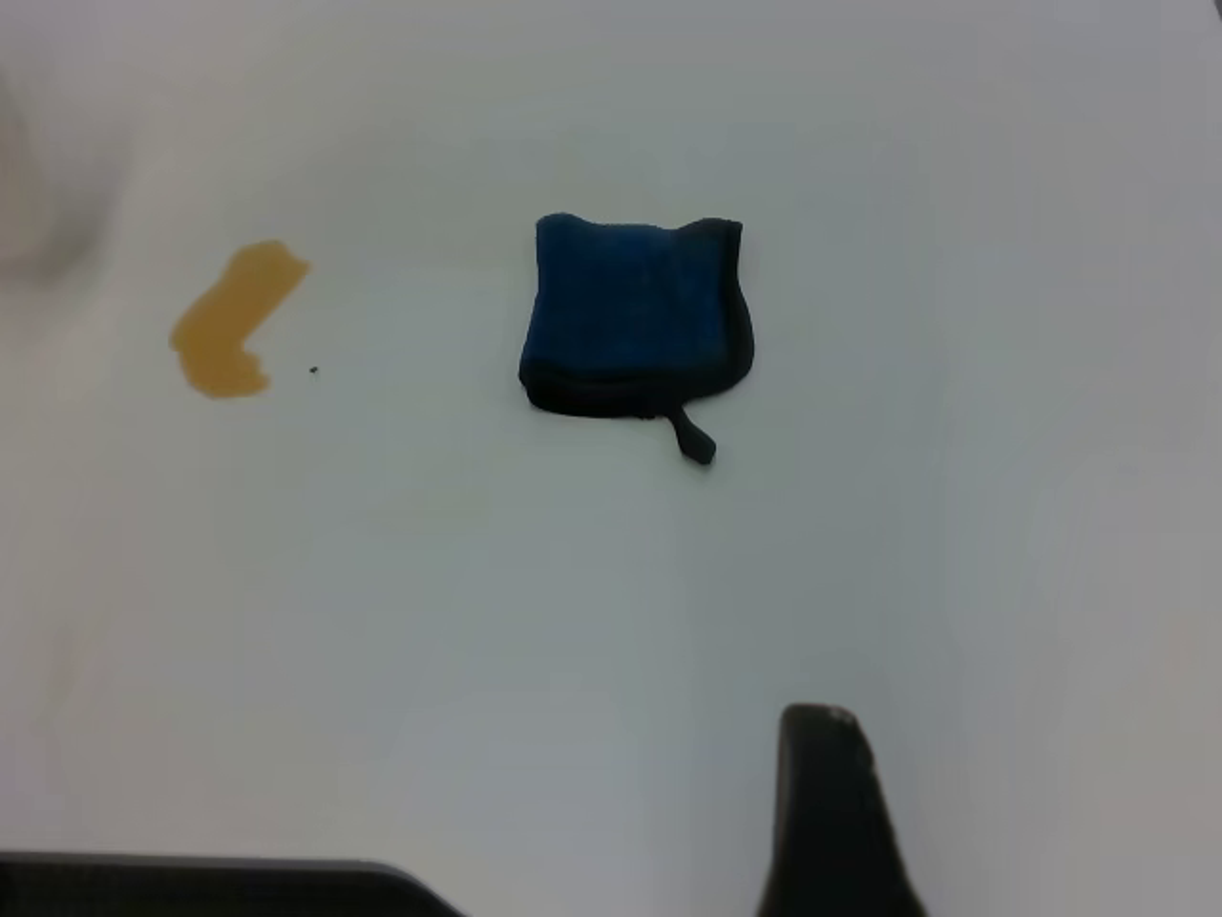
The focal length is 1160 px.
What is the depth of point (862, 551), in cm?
52.4
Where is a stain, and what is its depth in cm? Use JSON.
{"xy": [239, 318], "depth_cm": 61.6}
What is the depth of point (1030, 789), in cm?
46.3
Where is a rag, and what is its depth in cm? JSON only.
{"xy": [634, 316], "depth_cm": 59.2}
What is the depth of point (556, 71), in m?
0.72
